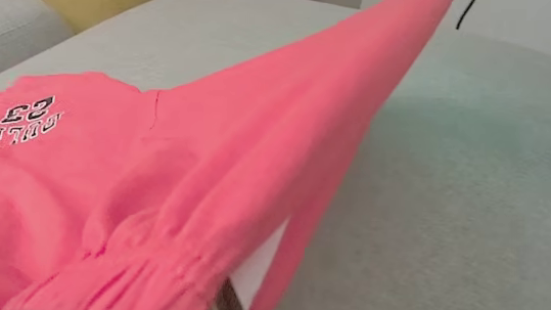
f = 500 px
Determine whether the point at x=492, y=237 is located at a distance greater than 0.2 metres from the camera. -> yes
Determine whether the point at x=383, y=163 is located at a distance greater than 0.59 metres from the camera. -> no
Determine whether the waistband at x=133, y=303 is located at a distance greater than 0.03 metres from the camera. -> yes
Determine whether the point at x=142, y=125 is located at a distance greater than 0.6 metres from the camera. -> no
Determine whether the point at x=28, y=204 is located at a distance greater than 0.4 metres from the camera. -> no
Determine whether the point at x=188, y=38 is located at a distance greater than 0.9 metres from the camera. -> no
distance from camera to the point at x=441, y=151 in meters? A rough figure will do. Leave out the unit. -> 0.36
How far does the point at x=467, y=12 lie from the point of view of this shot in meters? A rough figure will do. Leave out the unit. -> 1.07
